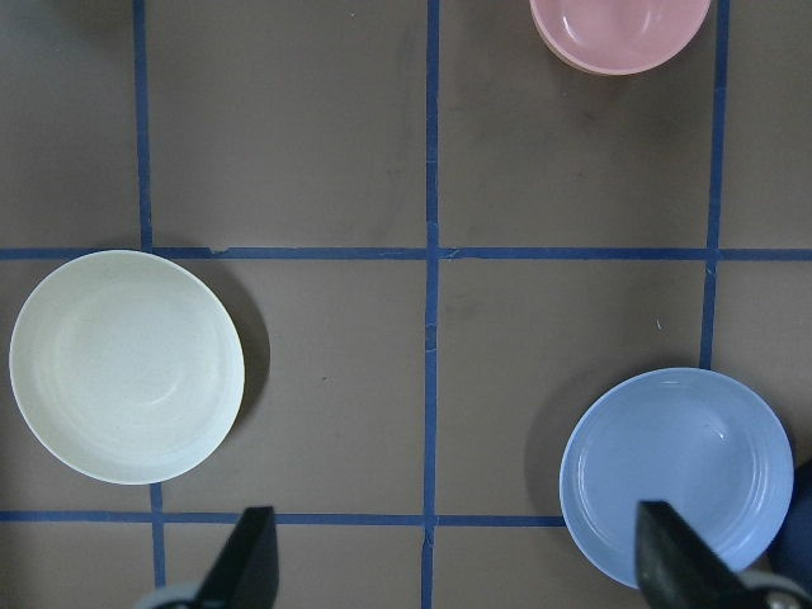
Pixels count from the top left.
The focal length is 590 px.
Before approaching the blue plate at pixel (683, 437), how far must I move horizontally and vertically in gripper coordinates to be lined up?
right 22.7 centimeters; down 9.7 centimeters
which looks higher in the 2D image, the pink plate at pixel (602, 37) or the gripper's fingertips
the pink plate at pixel (602, 37)
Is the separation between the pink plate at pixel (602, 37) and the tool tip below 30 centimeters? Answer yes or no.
no
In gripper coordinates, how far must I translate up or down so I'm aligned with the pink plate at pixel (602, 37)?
up 23.8 centimeters
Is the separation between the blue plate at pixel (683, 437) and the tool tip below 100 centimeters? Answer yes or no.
yes
